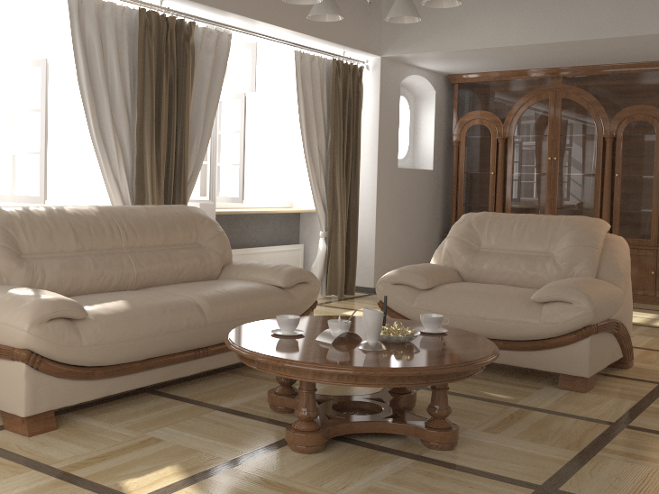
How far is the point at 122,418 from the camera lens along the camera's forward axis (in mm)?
3484

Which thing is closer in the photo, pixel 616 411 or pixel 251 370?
pixel 616 411

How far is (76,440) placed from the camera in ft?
10.4

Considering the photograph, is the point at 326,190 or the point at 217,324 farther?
the point at 326,190

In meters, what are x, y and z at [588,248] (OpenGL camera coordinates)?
(1.52, -0.01, -4.81)

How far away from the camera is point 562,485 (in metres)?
2.93

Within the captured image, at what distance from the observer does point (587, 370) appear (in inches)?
169

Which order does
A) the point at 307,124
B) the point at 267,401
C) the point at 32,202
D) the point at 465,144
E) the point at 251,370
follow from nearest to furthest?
the point at 267,401 → the point at 251,370 → the point at 32,202 → the point at 307,124 → the point at 465,144

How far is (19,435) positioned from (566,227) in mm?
3329

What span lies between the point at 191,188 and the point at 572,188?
420cm

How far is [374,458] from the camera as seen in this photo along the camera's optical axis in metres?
3.13

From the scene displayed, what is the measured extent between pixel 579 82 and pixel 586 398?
4779 millimetres

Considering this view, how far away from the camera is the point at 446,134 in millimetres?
9014

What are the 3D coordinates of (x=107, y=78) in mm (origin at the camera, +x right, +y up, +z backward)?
(-1457, 1105, -5146)

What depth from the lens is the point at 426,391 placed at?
4176mm

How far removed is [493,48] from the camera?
7.12 m

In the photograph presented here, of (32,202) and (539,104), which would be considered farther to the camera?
(539,104)

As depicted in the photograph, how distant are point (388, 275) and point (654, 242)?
4.01m

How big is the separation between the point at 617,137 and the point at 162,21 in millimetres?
4735

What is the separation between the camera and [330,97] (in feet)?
24.1

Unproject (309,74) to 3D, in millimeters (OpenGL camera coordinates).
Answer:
(-174, 1518, -6980)

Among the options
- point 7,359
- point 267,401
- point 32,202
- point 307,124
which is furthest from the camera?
point 307,124

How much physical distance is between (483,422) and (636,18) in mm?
4165
